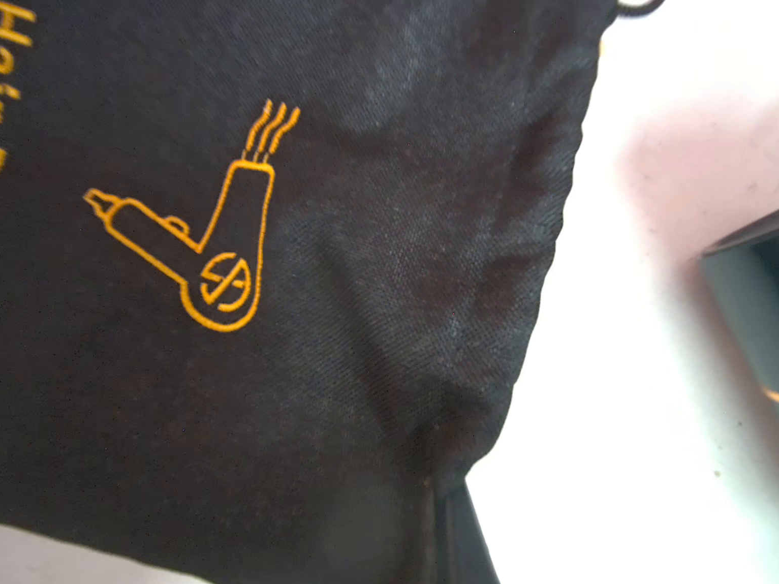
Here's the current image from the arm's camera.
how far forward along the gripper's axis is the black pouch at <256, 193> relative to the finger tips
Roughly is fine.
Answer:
~5 cm
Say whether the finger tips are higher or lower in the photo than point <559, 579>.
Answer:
higher
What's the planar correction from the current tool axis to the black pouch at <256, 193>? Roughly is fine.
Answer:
left 6 cm, up 7 cm
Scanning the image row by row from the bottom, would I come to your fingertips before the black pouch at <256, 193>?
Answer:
yes
